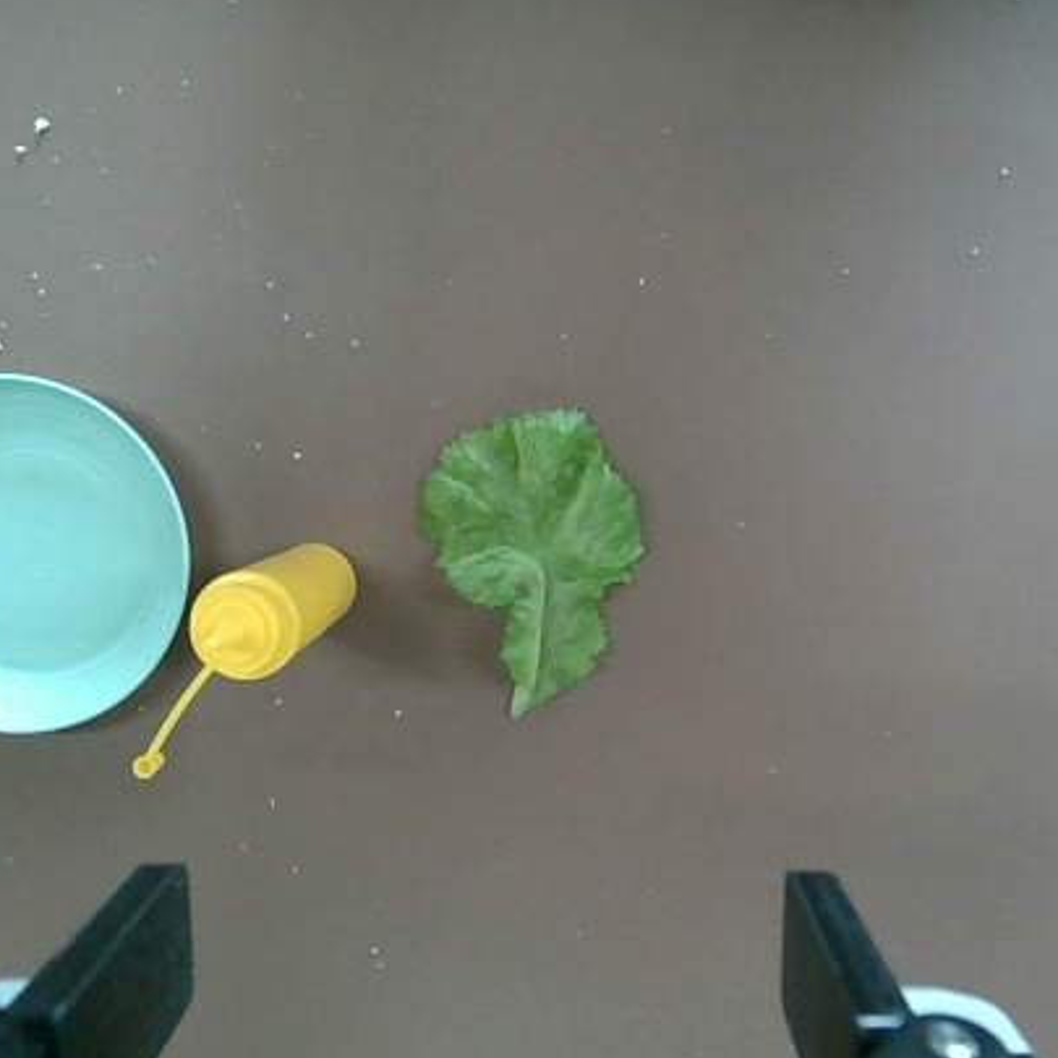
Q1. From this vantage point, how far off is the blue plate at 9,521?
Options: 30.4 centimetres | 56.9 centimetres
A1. 56.9 centimetres

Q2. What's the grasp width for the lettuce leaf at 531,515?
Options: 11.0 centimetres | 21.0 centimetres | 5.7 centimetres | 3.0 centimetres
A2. 11.0 centimetres

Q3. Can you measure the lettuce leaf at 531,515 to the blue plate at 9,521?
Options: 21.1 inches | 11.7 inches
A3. 11.7 inches

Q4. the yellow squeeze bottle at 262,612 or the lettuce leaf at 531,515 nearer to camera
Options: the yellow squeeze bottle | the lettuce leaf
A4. the yellow squeeze bottle

